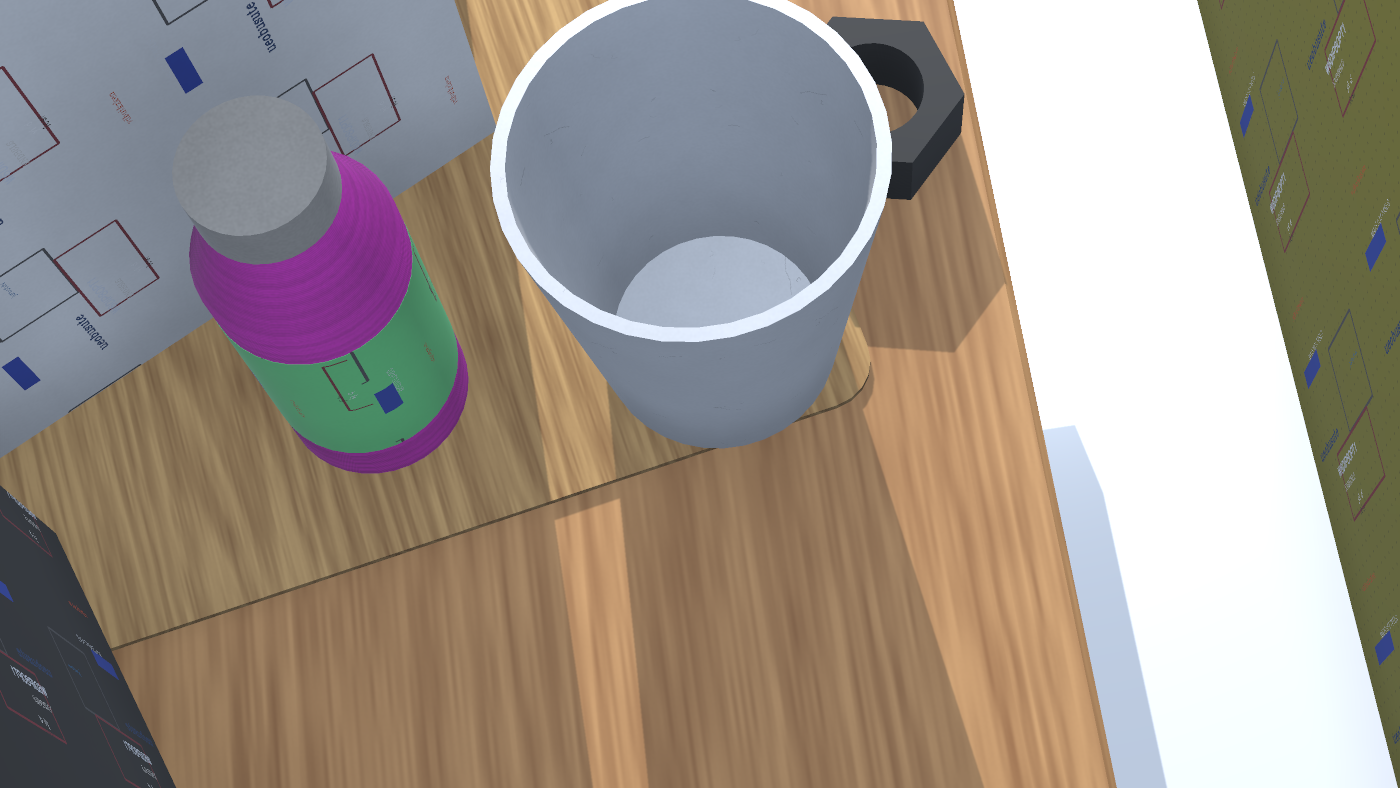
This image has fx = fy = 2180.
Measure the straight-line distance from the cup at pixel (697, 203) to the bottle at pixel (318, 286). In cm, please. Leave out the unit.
11.5
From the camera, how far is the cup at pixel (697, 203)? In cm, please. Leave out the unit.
51.6
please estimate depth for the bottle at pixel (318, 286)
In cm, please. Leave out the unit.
43.2
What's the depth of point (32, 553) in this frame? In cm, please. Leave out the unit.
47.8
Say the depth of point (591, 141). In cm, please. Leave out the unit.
47.6
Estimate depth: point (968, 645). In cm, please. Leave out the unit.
49.5
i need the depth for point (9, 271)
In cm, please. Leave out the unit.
46.7
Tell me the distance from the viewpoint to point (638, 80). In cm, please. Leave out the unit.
47.0
